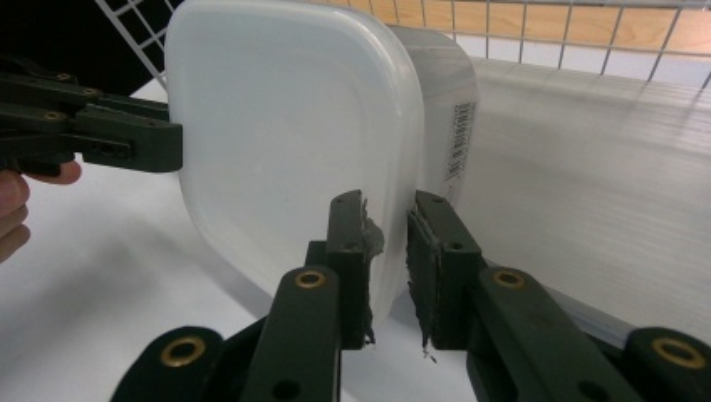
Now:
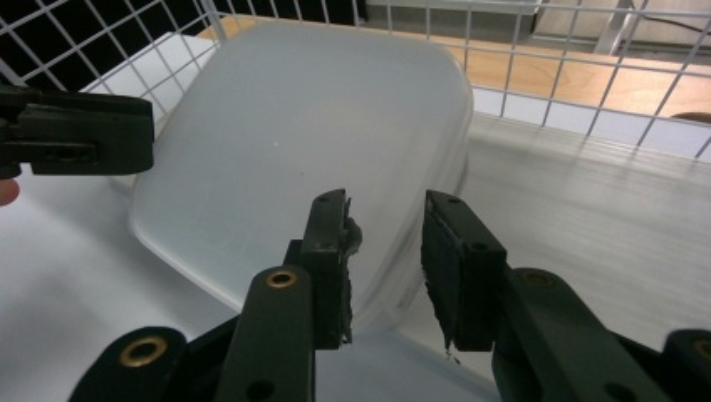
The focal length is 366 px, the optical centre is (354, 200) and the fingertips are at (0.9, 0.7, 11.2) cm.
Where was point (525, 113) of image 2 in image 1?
[583, 63]
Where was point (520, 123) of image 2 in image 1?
[578, 73]
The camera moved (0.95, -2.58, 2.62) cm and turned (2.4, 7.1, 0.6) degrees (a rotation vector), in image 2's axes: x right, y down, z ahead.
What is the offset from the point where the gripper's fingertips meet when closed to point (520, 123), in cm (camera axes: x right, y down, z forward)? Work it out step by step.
Same point in image 1: (578, 73)
Lens distortion: small
Without the rotation = (578, 73) rotated by (-2.4, -7.1, -0.6) degrees = (516, 95)
Disparity in y = 95 - 123 = -28 px
Pixels from centre = 95 - 200 = -105 px
Depth = (focal length * move down - pixels from centre * move ahead) / disparity = (366 * (-2.58) - (-105) * 2.62) / (-28) = (-944.28 - (-275.1)) / (-28) = -669.18 / (-28) = 23.9 cm
Right of the camera = (x - centre x) * depth / focal length = (520 - 354) * 23.9 / 366 = 10.8 cm
Down from the camera = (y - centre y) * depth / focal length = (123 - 200) * 23.9 / 366 = -5.0 cm
From the fingertips = (right, down, depth) - fingertips = (10.8, -5.0, 23.9) - (0.9, 0.7, 11.2) = (9.9, -5.7, 12.7) cm
Is that point where the fingertips would close? no
